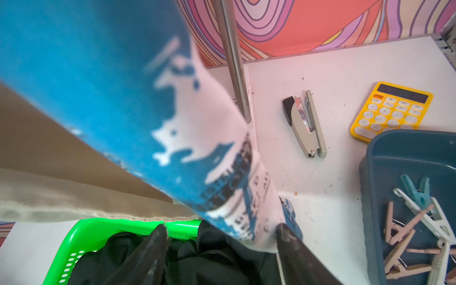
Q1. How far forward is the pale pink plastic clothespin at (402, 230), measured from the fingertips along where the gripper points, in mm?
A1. 94 mm.

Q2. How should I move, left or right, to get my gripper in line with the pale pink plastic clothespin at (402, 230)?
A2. Right.

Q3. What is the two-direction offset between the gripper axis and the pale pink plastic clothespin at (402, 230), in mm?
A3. 265 mm to the right, 123 mm down.

